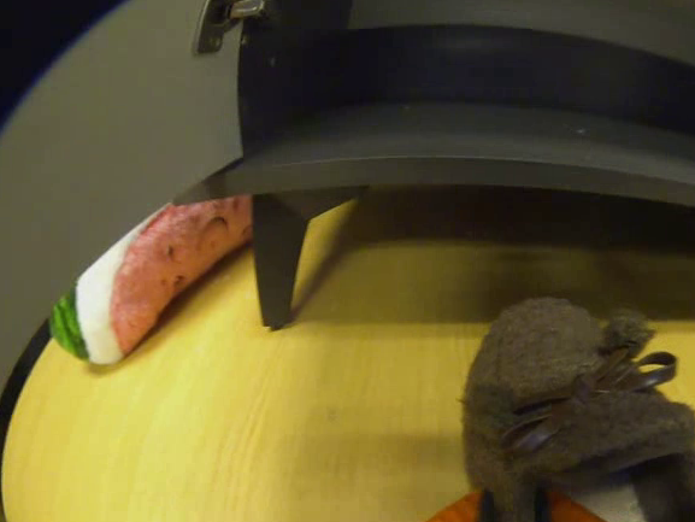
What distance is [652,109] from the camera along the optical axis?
0.302 m

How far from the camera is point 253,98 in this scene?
0.210m

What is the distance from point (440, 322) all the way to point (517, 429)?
0.129 meters

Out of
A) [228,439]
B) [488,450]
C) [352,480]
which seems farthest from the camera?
[228,439]

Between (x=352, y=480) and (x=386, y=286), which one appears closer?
(x=352, y=480)

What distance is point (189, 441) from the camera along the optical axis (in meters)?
0.202

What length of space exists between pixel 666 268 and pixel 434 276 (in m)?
0.209

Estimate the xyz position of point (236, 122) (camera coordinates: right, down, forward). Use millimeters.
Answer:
(-66, -83, 189)

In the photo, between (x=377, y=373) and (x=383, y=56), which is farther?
(x=383, y=56)

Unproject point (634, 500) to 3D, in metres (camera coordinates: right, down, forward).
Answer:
(0.107, 0.111, 0.093)

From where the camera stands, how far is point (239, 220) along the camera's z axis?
35.6cm

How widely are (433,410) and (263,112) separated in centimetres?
22.7

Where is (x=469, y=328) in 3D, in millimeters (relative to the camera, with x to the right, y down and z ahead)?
(77, 49, 232)

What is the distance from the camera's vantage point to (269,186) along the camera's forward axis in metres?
0.181

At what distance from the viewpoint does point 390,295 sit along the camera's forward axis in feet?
0.906

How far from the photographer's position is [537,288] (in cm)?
25.3

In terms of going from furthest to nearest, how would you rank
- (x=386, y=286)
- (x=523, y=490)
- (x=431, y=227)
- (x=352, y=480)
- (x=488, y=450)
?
(x=431, y=227) > (x=386, y=286) > (x=352, y=480) > (x=488, y=450) > (x=523, y=490)

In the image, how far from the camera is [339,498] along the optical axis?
0.505 ft

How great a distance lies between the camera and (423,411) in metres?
0.187

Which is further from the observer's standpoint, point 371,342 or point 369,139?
point 371,342

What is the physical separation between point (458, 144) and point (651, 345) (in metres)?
0.189

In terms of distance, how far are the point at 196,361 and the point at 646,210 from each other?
48.6cm

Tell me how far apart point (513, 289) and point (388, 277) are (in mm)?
96
